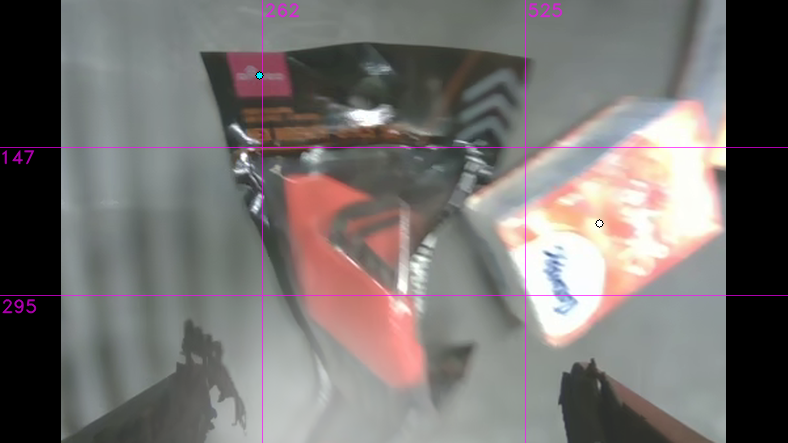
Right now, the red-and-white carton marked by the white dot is 8 cm from the gripper tips.
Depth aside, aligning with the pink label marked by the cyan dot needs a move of 4 cm to the left and 6 cm up.
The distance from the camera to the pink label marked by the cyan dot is 12 cm.
